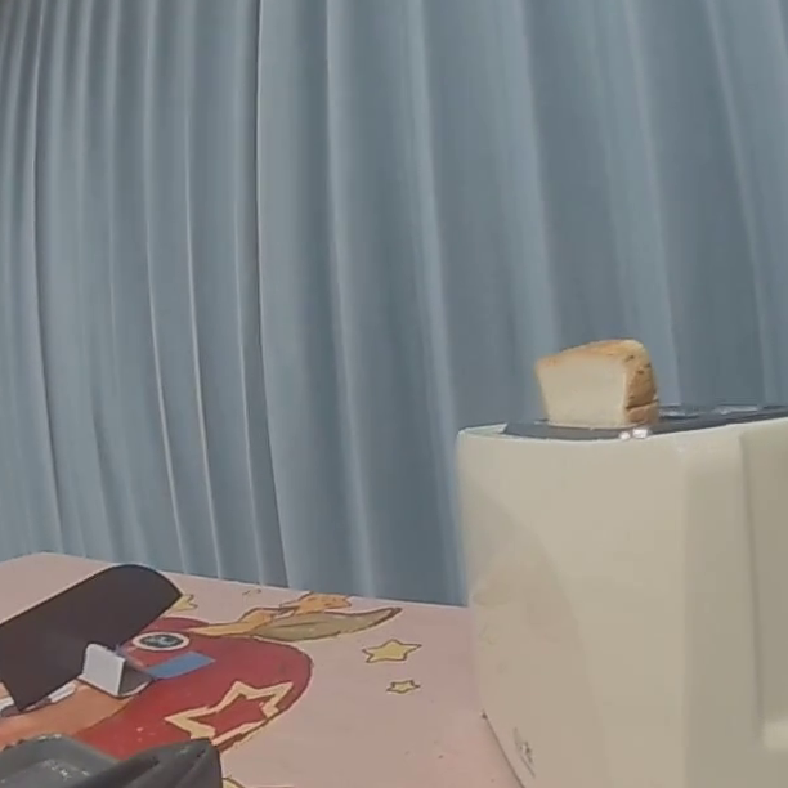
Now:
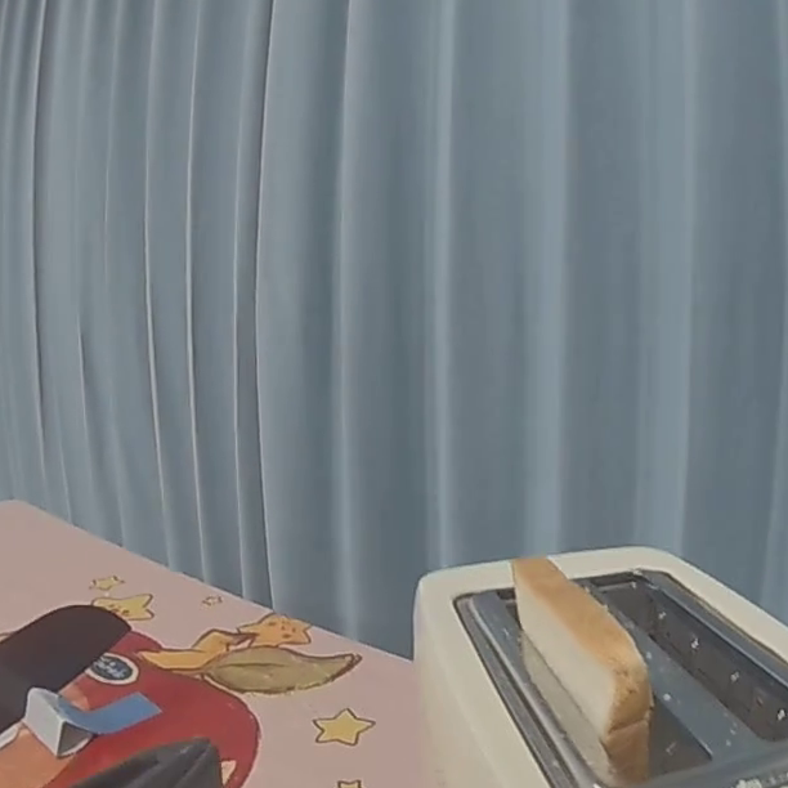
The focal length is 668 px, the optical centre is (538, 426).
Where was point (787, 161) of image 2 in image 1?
[738, 158]
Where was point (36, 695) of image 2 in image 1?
[94, 651]
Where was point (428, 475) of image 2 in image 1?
[441, 498]
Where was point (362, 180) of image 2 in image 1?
[355, 229]
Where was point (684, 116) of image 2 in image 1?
[641, 130]
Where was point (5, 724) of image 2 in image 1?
[63, 680]
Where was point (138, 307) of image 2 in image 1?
[147, 378]
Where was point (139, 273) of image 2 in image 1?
[146, 346]
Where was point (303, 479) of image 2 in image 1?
[321, 519]
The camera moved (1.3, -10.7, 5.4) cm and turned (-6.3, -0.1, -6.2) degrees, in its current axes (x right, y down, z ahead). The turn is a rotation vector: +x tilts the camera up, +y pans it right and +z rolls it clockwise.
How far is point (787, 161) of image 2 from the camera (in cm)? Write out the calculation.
Same point in image 1: (738, 158)
Lens distortion: too large to triangulate
Depth: about 81.5 cm
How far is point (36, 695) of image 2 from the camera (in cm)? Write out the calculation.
Same point in image 1: (94, 651)
Lens distortion: too large to triangulate
Depth: about 36.9 cm
